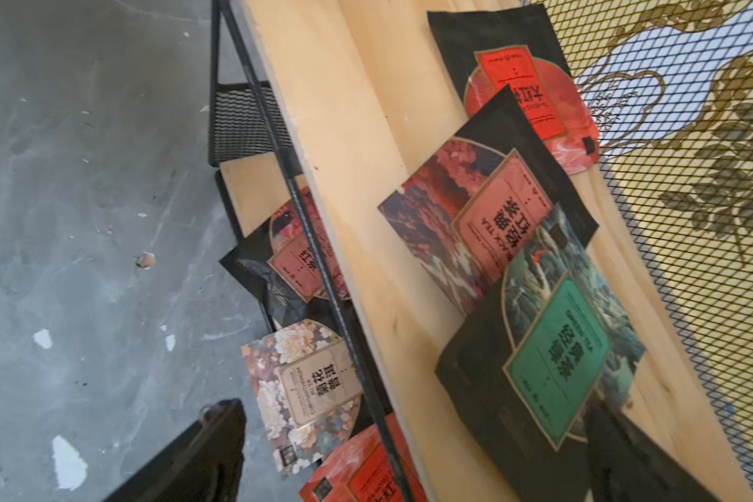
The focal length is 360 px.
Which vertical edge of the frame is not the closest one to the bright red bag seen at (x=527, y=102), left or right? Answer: left
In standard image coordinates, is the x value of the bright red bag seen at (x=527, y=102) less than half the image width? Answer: no
